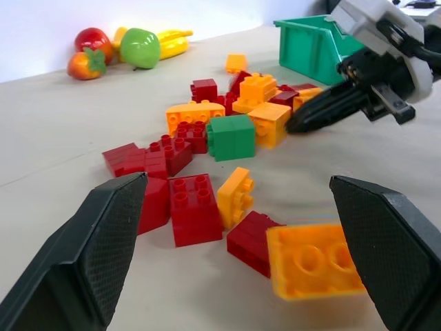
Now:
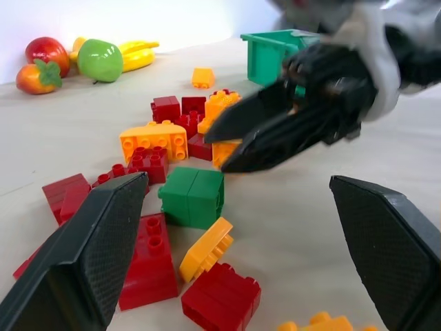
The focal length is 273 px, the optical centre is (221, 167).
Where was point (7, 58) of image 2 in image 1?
[59, 48]
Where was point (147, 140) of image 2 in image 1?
[189, 116]
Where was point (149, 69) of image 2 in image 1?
[183, 57]
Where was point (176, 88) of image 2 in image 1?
[211, 73]
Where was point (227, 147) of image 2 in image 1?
[261, 122]
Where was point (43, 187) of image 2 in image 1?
[103, 153]
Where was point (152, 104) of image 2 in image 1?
[192, 86]
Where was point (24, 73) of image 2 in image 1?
[75, 60]
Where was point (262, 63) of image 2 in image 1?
[294, 48]
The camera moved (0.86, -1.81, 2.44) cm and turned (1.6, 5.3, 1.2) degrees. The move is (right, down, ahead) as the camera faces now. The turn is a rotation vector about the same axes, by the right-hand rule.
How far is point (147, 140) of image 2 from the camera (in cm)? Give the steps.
Match in image 1: (189, 116)
Lens distortion: small
Without the rotation = (189, 116) rotated by (-1.6, -5.3, -1.2) degrees = (162, 124)
Shift in y = 124 - 140 = -16 px
Pixels from centre = 124 - 167 = -43 px
Depth = (focal length * move down - pixels from centre * move ahead) / shift = (273 * (-1.81) - (-43) * 2.44) / (-16) = (-494.13 - (-104.92)) / (-16) = -389.21 / (-16) = 24.3 cm
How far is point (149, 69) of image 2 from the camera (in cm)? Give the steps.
Match in image 1: (183, 57)
Lens distortion: small
Without the rotation = (183, 57) rotated by (-1.6, -5.3, -1.2) degrees = (155, 65)
Shift in x = 155 - 149 = 6 px, too small to triangulate
Depth ≈ 54.3 cm
